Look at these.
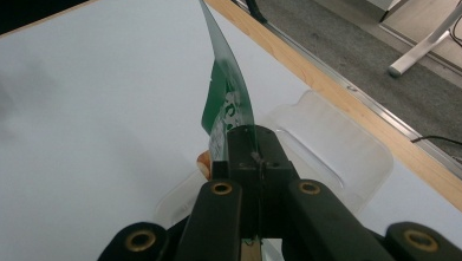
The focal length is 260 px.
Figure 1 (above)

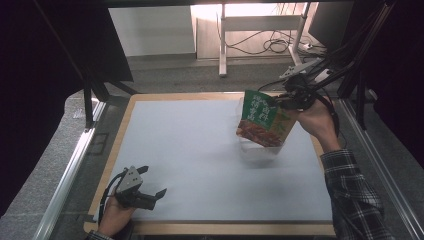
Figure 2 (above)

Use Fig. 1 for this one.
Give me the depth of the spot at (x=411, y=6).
The range from the camera to the spot at (x=411, y=6) is 1581 millimeters.

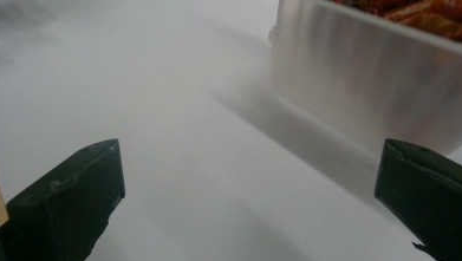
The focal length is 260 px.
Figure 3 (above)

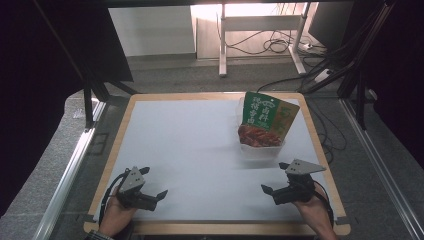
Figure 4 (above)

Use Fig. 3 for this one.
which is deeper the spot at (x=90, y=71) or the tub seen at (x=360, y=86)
For the spot at (x=90, y=71) versus the tub seen at (x=360, y=86), the deeper object is the spot at (x=90, y=71).

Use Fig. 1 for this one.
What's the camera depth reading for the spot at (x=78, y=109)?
Relative to the camera, the spot at (x=78, y=109) sits at a depth of 383 millimeters.

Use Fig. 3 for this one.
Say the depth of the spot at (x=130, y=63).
Measured from the camera, the spot at (x=130, y=63) is 260 millimeters away.

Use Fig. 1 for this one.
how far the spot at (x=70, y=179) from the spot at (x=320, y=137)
Taking depth into account, the spot at (x=70, y=179) and the spot at (x=320, y=137) are 336 millimeters apart.

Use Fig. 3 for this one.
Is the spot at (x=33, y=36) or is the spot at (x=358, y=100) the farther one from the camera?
Measured from the camera, the farther of the spot at (x=33, y=36) and the spot at (x=358, y=100) is the spot at (x=33, y=36).

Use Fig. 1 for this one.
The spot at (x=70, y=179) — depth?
The image puts the spot at (x=70, y=179) at a depth of 332 millimeters.

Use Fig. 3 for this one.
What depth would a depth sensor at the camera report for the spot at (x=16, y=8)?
The spot at (x=16, y=8) has a depth from the camera of 339 millimeters.

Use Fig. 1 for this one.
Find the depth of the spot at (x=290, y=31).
The camera depth at the spot at (x=290, y=31) is 1426 millimeters.

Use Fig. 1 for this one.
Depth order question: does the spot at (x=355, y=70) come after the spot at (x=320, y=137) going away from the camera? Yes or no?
Yes.

